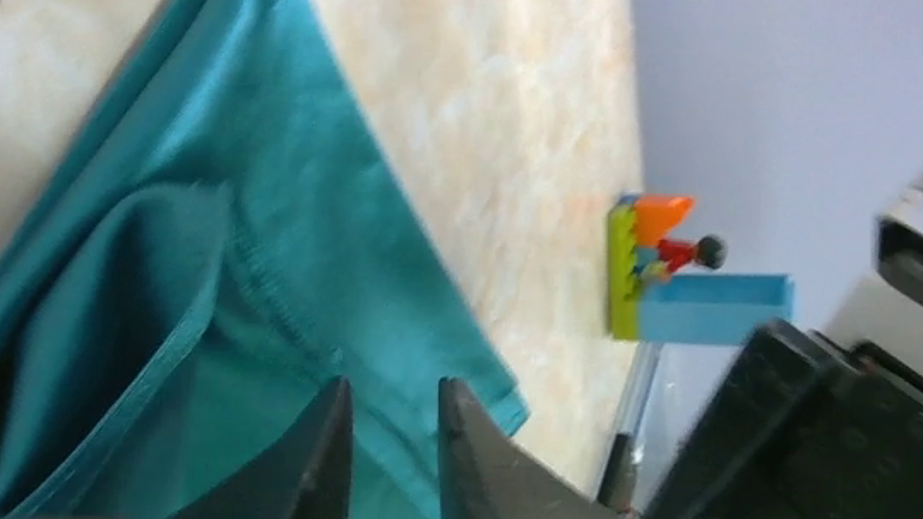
**gripper to the soft teal-green cloth napkin seen at (295, 283): go left or go right? Reply in plain English.**
The soft teal-green cloth napkin seen at (295, 283) lies to the gripper's left.

**How far forward is the soft teal-green cloth napkin seen at (295, 283), measured from the fingertips along where the gripper points? Reply in plain English.**
Moving straight along its axis, the tool tip reaches the level of the soft teal-green cloth napkin seen at (295, 283) after 55 millimetres.

